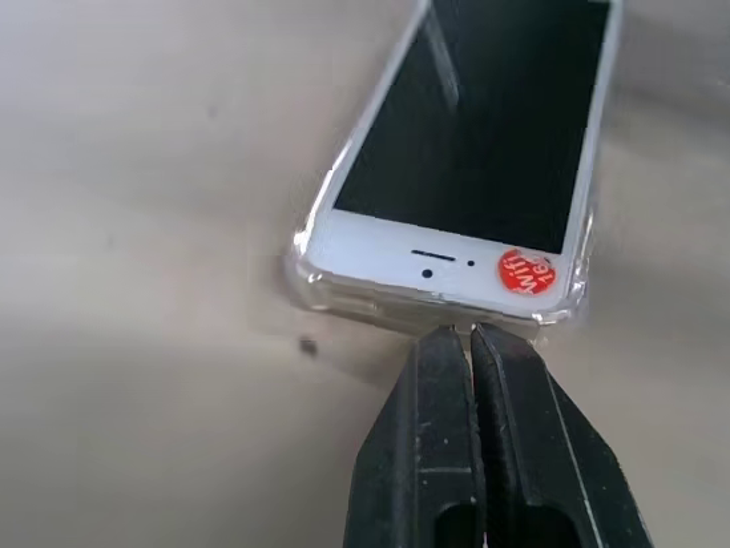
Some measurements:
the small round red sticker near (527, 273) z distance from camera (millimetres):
108
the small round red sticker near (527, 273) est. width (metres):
0.012
